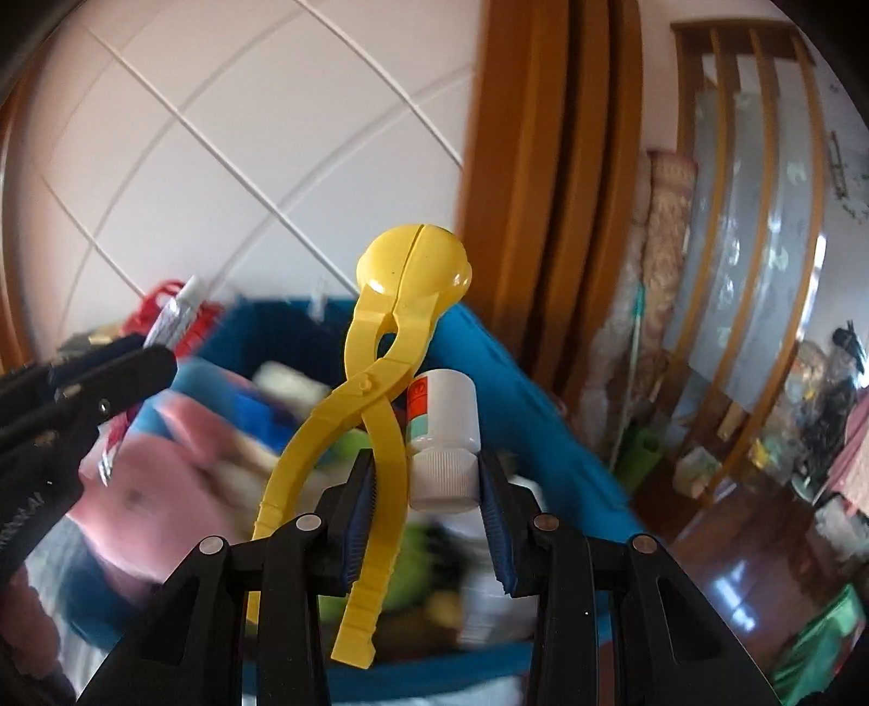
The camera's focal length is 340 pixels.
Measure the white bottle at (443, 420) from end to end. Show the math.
Actual span ≈ 5.1 cm
Opposite edges: (442, 369), (446, 513)
Span in the image = √((446 - 442)² + (513 - 369)²) = 144 px
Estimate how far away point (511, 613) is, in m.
0.17
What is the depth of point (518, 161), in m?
0.64
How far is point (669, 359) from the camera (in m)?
1.04
